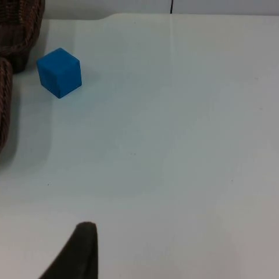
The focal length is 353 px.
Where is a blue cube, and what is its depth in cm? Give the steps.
Position in the image: (59, 72)
Edge pixels: (48, 52), (71, 91)
Span in the image = √((71 - 48)² + (91 - 52)²) = 45 px
Real span ≈ 6.9 cm
Depth = focal length × real span / span in the image = 353 × 6.9 / 45 = 54.1 cm
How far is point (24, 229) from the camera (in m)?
0.42
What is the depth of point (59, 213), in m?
0.44
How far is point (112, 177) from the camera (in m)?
0.47
